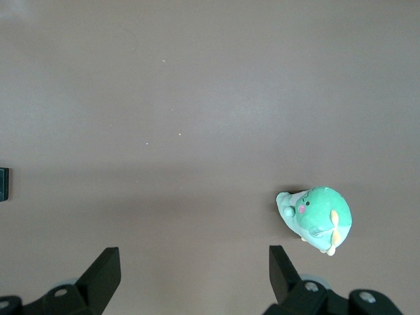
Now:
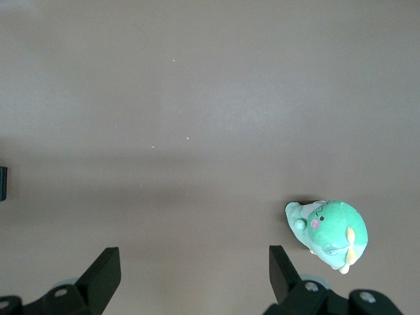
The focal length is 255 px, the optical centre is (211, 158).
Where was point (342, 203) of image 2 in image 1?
[326, 188]
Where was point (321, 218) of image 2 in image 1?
[307, 203]
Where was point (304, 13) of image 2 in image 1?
[285, 12]
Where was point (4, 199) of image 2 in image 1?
[6, 199]
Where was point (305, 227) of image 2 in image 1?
[294, 214]
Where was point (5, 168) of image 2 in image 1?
[7, 169]
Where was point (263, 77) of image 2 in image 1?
[249, 73]
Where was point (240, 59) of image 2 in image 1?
[226, 57]
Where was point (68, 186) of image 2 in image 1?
[67, 185]
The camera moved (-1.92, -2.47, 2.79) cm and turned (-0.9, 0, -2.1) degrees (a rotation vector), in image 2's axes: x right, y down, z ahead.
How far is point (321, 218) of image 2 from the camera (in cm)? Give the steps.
In image 1: (307, 203)
Lens distortion: small
With the camera's turn undone = (307, 203) rotated by (0.9, 0, 2.1) degrees = (305, 202)
Disparity in x = 305 - 321 = -16 px
Pixels from centre = 305 - 211 = 94 px
Depth = (focal length * move right - pixels from centre * move ahead) / disparity = (255 * (-1.92) - 94 * 2.79) / (-16) = (-489.6 - 262.26) / (-16) = -751.86 / (-16) = 47.0 cm
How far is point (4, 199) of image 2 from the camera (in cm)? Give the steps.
In image 1: (6, 199)
Lens distortion: small
With the camera's turn undone = (6, 199) rotated by (0.9, 0, 2.1) degrees = (5, 187)
Disparity in y = 187 - 199 = -12 px
Pixels from centre = 187 - 158 = 29 px
Depth = (focal length * move down - pixels from centre * move ahead) / disparity = (255 * (-2.47) - 29 * 2.79) / (-12) = (-629.85 - 80.91) / (-12) = -710.76 / (-12) = 59.2 cm
